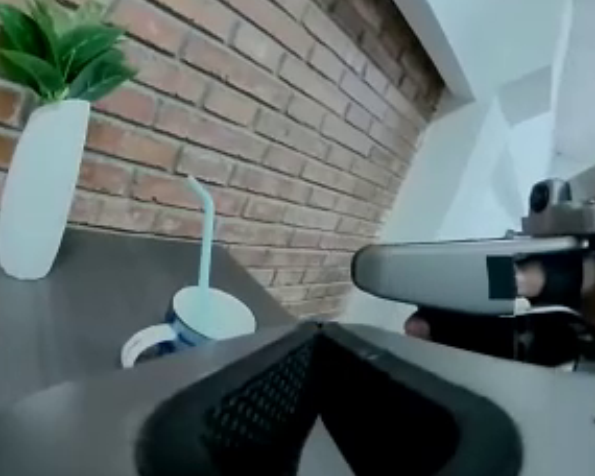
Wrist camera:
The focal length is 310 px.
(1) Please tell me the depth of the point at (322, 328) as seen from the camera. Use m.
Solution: 0.114 m
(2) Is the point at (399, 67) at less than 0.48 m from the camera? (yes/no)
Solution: No
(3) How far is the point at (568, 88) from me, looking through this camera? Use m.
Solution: 2.546 m
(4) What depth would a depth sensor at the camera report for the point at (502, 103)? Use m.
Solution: 0.983 m
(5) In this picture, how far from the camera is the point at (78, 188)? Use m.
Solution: 0.425 m
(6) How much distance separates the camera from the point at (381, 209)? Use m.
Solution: 1.082 m
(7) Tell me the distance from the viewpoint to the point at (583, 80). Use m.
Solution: 2.272 m
